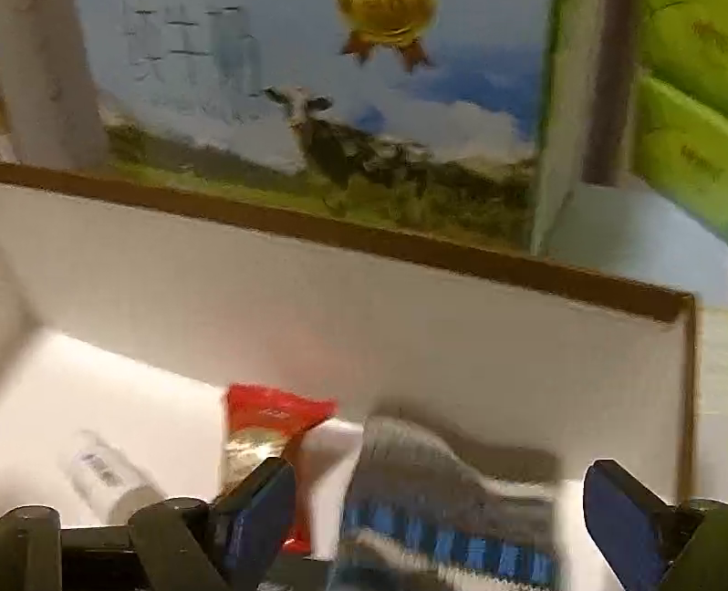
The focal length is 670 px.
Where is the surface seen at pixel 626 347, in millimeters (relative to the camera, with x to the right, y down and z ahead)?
(87, 17, 215)

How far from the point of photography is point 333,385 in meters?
0.290

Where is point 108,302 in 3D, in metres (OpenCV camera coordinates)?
(-0.127, 0.003, 0.319)

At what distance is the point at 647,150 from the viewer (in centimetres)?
42.1

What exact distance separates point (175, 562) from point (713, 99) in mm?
382

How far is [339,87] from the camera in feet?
1.018

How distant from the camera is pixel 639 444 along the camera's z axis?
24.0 cm

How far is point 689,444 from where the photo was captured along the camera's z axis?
159mm

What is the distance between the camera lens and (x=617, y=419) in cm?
24.0

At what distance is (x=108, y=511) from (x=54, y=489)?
0.055 metres

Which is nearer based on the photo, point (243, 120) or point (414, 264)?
point (414, 264)

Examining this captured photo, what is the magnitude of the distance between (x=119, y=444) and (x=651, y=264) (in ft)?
1.022

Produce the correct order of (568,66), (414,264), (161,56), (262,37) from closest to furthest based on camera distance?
(414,264), (568,66), (262,37), (161,56)

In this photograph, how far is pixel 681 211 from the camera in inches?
16.31

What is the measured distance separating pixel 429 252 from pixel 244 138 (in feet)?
0.569

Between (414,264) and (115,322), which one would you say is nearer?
(414,264)

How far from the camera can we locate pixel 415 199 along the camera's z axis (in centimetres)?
33.2

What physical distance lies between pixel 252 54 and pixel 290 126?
42 millimetres

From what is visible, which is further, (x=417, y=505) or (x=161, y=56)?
(x=161, y=56)

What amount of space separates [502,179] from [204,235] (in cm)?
13.5

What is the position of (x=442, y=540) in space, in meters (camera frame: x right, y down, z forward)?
(0.027, 0.089, 0.235)

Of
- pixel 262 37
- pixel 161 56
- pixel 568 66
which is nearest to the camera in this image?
pixel 568 66

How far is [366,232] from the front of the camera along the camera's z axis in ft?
0.759
